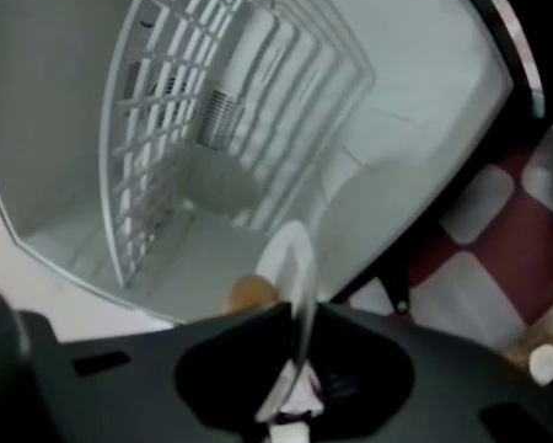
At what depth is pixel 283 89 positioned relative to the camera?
0.751 ft

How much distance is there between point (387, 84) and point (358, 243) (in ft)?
0.647

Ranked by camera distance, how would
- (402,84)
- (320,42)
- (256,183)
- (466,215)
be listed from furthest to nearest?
(256,183)
(320,42)
(402,84)
(466,215)

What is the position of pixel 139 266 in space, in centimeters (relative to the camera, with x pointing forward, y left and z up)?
(22.4, 18.8, -6.2)

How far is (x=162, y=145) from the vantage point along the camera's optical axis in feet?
0.578

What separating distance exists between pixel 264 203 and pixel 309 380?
0.296m

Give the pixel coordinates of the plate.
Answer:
[291,273]

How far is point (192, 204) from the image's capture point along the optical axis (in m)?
0.346

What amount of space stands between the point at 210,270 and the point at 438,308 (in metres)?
0.283

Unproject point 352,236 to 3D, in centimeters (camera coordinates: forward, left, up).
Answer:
(16.8, -7.2, -1.5)

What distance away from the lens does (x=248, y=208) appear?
1.160 ft

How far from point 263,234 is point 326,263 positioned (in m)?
0.211

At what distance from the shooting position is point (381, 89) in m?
0.178

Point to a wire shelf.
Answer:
(193,87)

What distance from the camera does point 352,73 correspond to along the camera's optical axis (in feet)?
0.675

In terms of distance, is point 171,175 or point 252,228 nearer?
point 171,175

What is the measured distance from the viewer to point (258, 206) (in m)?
0.351

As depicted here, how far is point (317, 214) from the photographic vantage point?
0.782 feet

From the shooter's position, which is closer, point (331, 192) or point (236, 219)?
point (331, 192)

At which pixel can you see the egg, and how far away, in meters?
(247, 292), 0.140 meters
